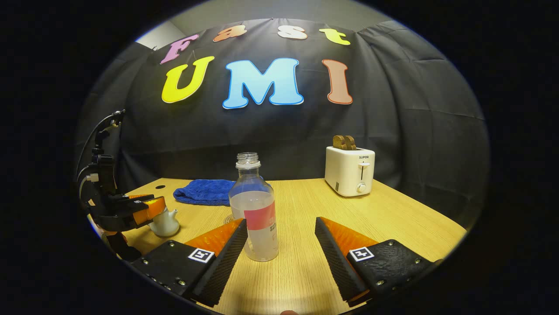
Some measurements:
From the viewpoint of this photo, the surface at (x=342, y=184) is 37.7 cm away.
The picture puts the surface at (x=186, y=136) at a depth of 56.7 cm.
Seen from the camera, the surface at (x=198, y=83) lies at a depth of 49.5 cm.
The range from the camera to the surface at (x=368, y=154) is 33.4 cm.
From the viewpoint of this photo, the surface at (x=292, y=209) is 34.7 cm away.
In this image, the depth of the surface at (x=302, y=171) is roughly 59.7 cm.
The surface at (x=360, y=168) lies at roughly 34.2 cm from the camera.
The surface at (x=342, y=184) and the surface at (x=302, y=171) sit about 23.7 cm from each other.
